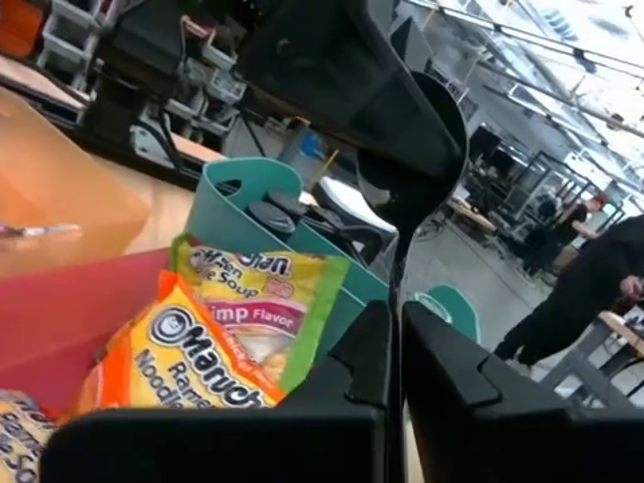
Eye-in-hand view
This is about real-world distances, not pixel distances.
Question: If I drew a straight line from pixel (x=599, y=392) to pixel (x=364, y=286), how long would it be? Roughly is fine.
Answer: 98 in

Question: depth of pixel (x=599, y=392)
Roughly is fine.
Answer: 91 in

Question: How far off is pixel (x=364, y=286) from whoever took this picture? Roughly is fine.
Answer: 19 in

